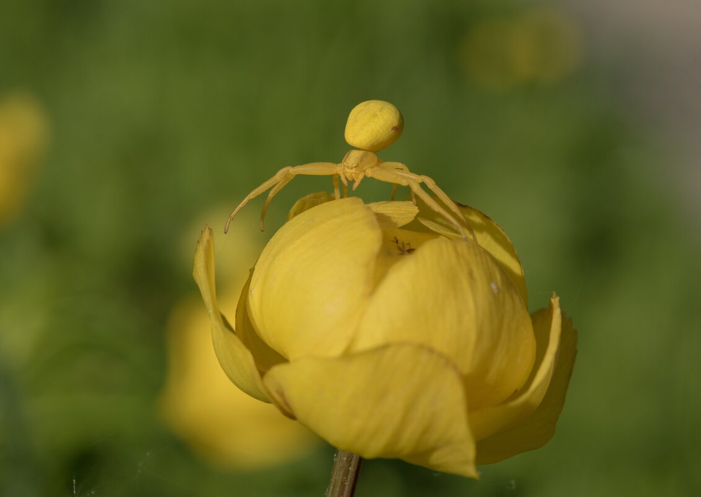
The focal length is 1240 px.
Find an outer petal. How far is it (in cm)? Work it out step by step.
Position in the image: (381, 405)
Edge pixels: (266, 375), (467, 426)
Size in pixels = √((467 − 266)² + (426 − 375)²) = 207 px
Physical size ≈ 1.7 cm
Distance from the camera = focal length × physical size ÷ size in pixels = 1240 × 1.7 ÷ 207 = 10.2 cm
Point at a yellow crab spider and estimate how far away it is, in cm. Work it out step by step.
Position in the image: (367, 164)
Edge pixels: (246, 195), (457, 206)
Size in pixels = √((457 − 246)² + (206 − 195)²) = 211 px
Physical size ≈ 2.0 cm
Distance from the camera = focal length × physical size ÷ size in pixels = 1240 × 2.0 ÷ 211 = 11.8 cm
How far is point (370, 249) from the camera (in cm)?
10.8
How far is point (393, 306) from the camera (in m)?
0.10
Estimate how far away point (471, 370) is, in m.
0.11
